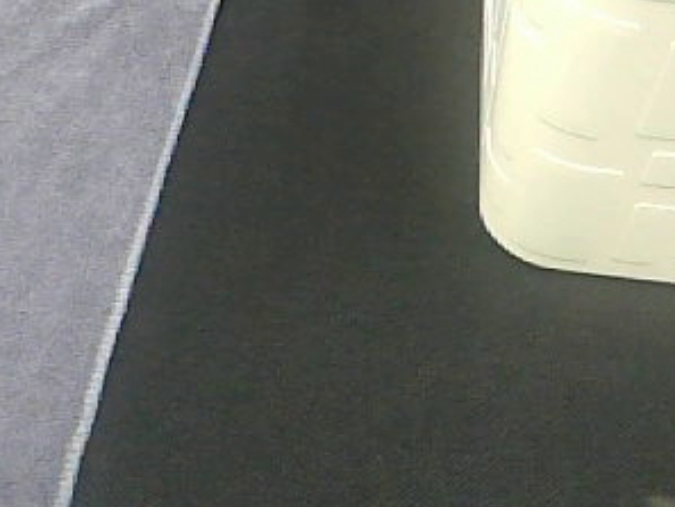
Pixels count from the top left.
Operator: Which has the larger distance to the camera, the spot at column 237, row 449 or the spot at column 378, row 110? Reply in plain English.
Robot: Depth comparison of the spot at column 237, row 449 and the spot at column 378, row 110: the farther is the spot at column 378, row 110.
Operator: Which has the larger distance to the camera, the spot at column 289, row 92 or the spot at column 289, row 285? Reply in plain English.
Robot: Depth comparison of the spot at column 289, row 92 and the spot at column 289, row 285: the farther is the spot at column 289, row 92.
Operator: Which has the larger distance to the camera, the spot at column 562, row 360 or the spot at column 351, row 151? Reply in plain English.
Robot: Depth comparison of the spot at column 562, row 360 and the spot at column 351, row 151: the farther is the spot at column 351, row 151.
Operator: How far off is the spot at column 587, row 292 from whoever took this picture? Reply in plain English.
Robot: The spot at column 587, row 292 is at a depth of 47.0 cm.
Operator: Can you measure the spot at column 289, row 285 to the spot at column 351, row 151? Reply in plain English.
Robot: Going straight from the spot at column 289, row 285 to the spot at column 351, row 151 covers 8.4 cm.
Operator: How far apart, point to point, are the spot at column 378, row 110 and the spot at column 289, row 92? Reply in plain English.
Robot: As the crow flies, the spot at column 378, row 110 to the spot at column 289, row 92 is 4.3 cm.
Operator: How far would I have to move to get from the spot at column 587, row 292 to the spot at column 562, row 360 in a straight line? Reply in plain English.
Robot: The distance of the spot at column 587, row 292 from the spot at column 562, row 360 is about 3.8 cm.
